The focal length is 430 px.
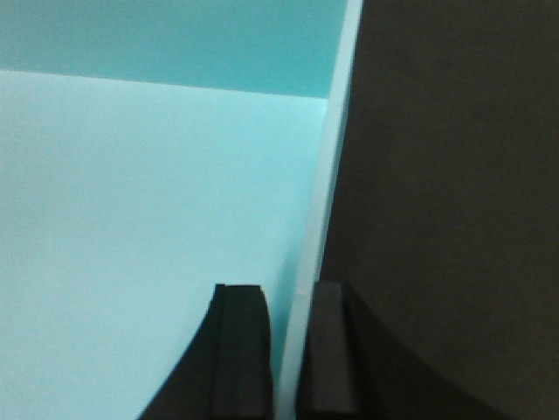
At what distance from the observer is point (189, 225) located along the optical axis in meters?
0.170

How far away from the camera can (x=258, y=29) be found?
0.196 meters

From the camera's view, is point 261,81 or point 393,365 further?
point 261,81

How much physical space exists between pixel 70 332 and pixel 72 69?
14.7 cm

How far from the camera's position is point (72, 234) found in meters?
0.208

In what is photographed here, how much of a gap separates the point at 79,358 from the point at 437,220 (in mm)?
351

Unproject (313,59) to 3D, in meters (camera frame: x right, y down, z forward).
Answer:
(0.017, -0.067, 0.207)

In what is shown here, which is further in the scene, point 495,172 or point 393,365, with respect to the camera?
point 495,172

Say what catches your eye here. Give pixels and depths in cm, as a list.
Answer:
- blue bin (130,193): 18.1 cm

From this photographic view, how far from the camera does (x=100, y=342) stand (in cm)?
19.0

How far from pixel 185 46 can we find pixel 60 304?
0.430 ft

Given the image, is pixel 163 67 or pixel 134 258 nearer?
pixel 134 258

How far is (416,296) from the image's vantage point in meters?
0.412

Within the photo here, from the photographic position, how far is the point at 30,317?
20.2cm

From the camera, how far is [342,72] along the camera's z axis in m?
0.127

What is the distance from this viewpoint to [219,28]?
0.203 metres

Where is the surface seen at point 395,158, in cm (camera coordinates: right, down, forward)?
(12.7, -4.2, 46.8)

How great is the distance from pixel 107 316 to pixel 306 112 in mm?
135
